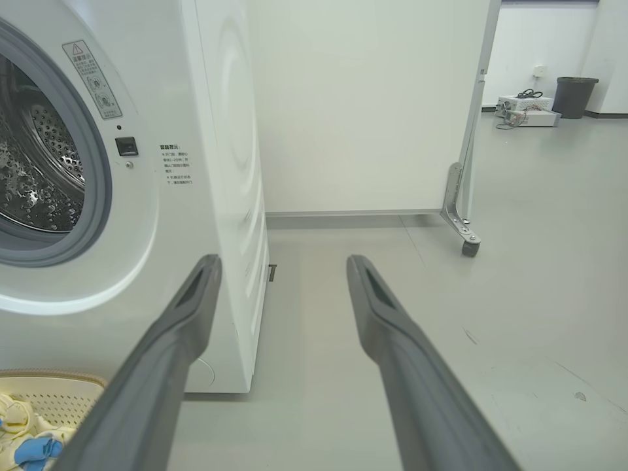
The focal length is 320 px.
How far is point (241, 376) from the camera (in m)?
0.550
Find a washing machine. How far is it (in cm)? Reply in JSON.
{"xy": [57, 165], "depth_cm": 66.6}
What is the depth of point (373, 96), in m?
0.859
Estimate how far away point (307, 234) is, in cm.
112.0
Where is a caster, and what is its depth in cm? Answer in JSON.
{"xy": [470, 247], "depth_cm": 91.5}
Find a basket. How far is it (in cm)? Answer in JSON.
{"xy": [60, 393], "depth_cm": 50.5}
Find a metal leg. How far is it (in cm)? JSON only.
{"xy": [450, 214], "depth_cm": 102.8}
